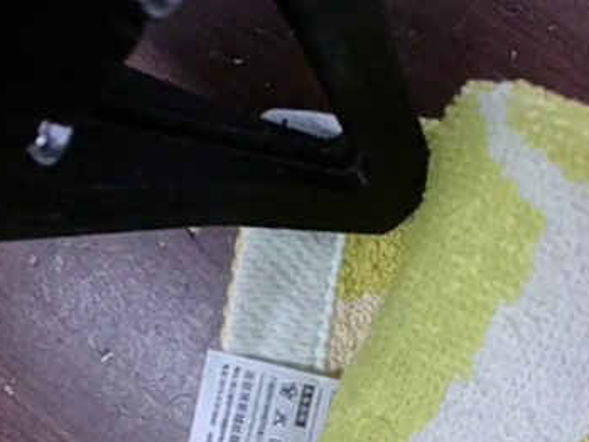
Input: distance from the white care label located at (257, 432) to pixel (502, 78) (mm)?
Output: 93 millimeters or so.
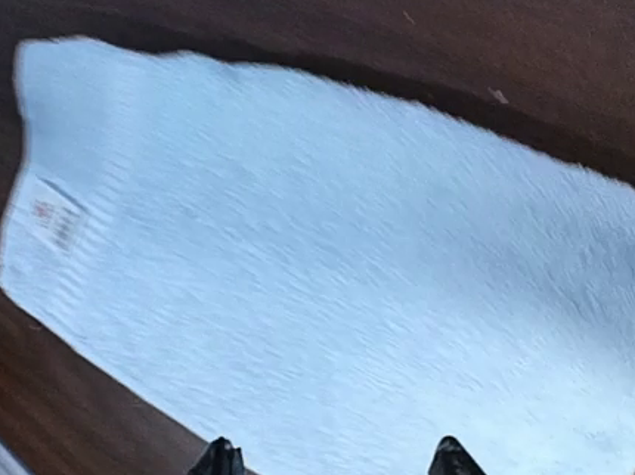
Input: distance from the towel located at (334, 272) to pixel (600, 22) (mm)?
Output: 152 millimeters or so.
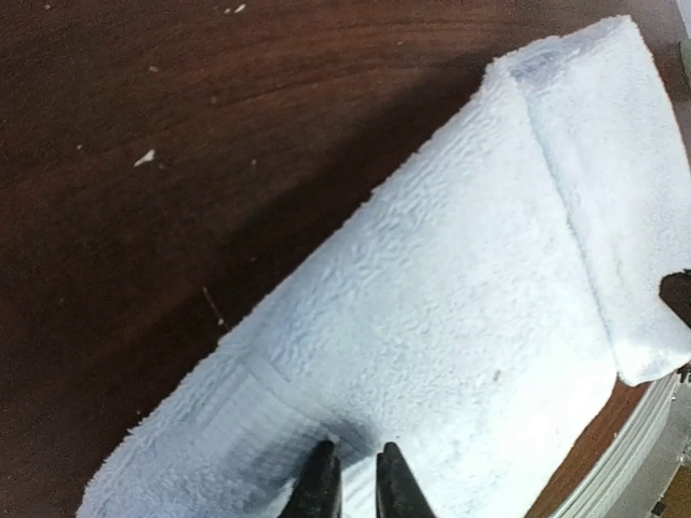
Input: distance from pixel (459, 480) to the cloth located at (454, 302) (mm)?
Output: 69 millimeters or so.
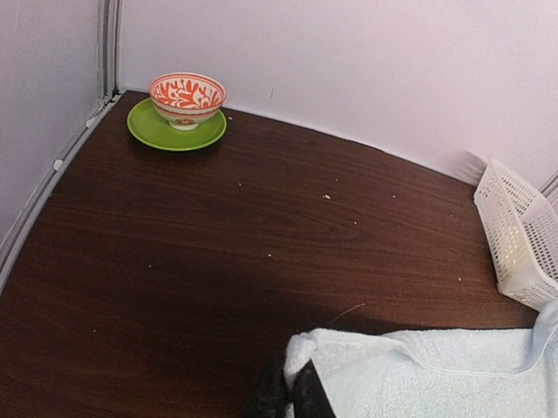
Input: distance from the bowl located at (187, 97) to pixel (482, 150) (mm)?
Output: 654 millimeters or so.
